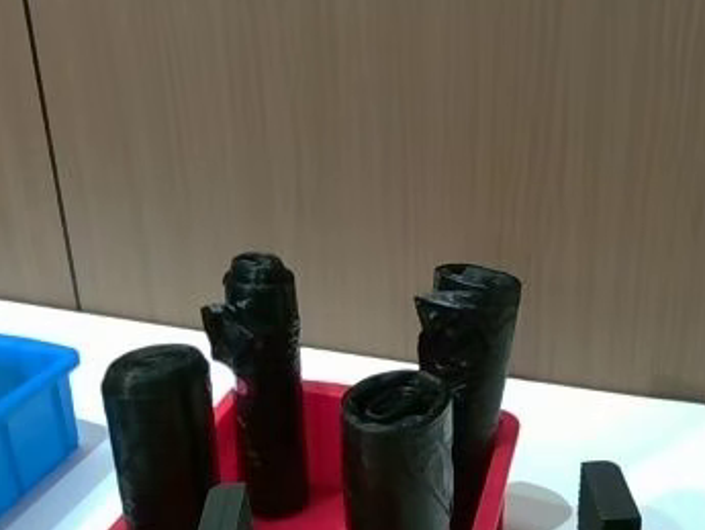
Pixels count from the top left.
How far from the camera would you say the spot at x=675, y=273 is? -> Approx. 22.3 inches.
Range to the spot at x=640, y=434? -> Approx. 22.2 inches.
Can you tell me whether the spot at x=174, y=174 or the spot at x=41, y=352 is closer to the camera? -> The spot at x=41, y=352.
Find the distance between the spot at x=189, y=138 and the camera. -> Approx. 26.2 inches.
